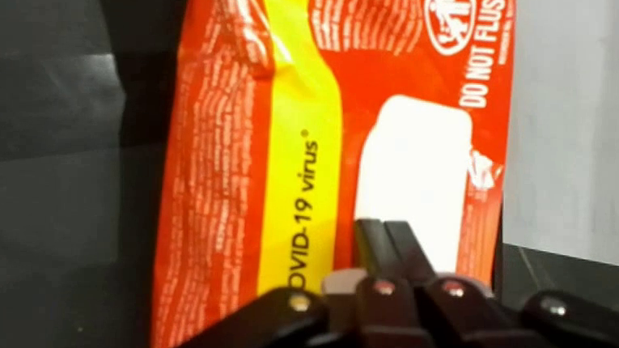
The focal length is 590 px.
Question: So how far away from us is the white lid near (x=420, y=163) in this picture?
(A) 201 mm (B) 364 mm
Answer: A

Question: The packet near (x=226, y=188) to the surface at (x=566, y=33), how far?
(A) 498 mm (B) 132 mm (C) 967 mm (D) 257 mm
Answer: D

Question: Say the depth of the packet near (x=226, y=188).
(A) 116 mm (B) 166 mm (C) 239 mm
Answer: B

Question: What's the distance from my viewpoint to the surface at (x=60, y=91)?
(A) 187 mm (B) 384 mm
Answer: A

Question: depth of the surface at (x=229, y=26)
(A) 277 mm (B) 474 mm (C) 162 mm (D) 94 mm
Answer: C

